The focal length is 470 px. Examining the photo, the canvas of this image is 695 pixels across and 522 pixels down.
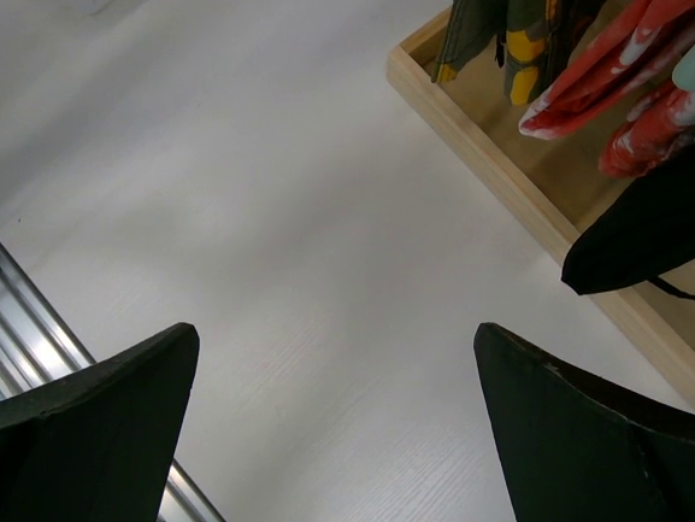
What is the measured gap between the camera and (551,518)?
97 millimetres

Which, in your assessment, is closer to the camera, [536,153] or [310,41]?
[536,153]

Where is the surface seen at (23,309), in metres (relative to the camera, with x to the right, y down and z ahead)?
(-0.360, 0.053, 0.518)

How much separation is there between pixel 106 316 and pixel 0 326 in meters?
0.122

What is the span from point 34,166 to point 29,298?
0.159 metres

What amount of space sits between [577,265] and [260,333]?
31.1cm

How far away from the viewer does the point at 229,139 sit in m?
0.548

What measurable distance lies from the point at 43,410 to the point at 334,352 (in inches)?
16.36

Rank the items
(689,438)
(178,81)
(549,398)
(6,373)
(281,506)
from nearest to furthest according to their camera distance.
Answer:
(689,438) → (549,398) → (281,506) → (6,373) → (178,81)

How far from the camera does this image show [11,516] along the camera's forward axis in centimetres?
6.6

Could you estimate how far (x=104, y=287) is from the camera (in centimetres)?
51.8

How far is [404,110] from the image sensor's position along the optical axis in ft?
1.782

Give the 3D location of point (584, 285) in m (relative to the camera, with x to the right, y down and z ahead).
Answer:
(0.170, 0.017, 0.335)

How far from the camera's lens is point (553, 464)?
3.79 inches

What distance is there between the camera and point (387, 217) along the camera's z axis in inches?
20.30

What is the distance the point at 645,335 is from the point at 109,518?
1.587ft

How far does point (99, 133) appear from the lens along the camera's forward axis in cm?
56.1

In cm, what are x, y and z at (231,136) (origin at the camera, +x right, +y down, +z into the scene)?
(-13.4, -14.4, 54.9)

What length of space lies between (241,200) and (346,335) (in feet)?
0.627

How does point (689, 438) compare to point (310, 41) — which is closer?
point (689, 438)

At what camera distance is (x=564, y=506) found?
0.091 m

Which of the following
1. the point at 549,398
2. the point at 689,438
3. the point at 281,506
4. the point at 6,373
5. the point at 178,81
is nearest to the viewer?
the point at 689,438

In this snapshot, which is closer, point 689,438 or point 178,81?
point 689,438
